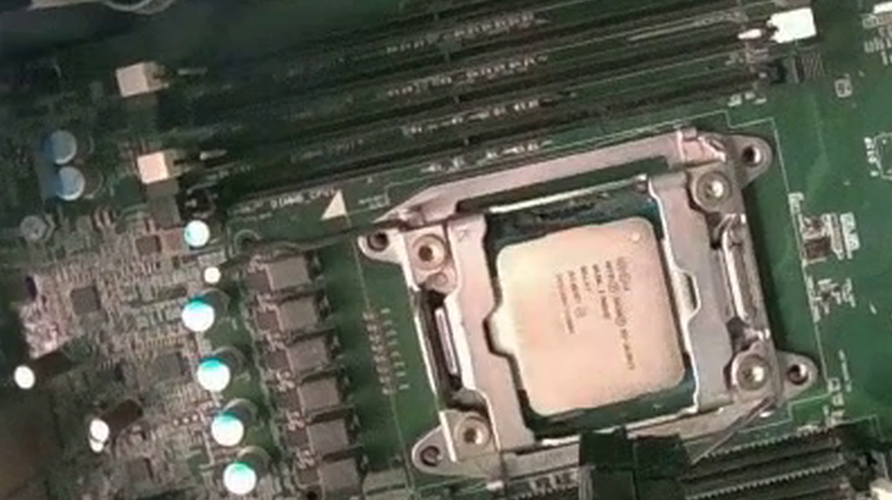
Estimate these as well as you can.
Prompt: Which way would a fan aimed from the metal-framed socket at the cpu push the air, left or right as seen by the camera?
Response: Left

Prompt: Scanning the photo from top to bottom, which of the cpu or the metal-framed socket would you reach last?
Response: The cpu

Prompt: Which horizontal direction in the camera image points from the cpu toward the metal-framed socket: left or right?
Response: Right

